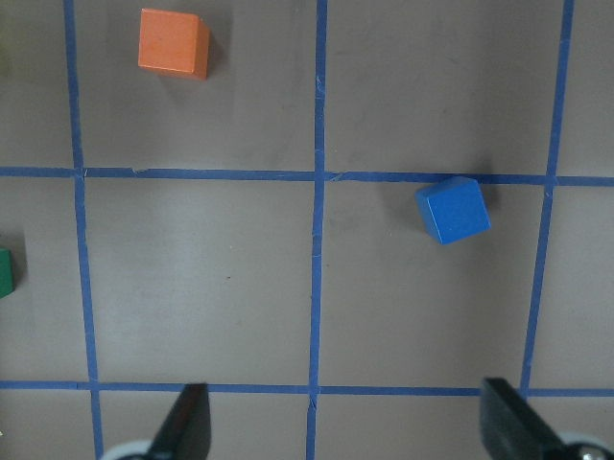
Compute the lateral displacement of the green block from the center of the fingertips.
left by 330mm
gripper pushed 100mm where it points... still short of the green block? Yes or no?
yes
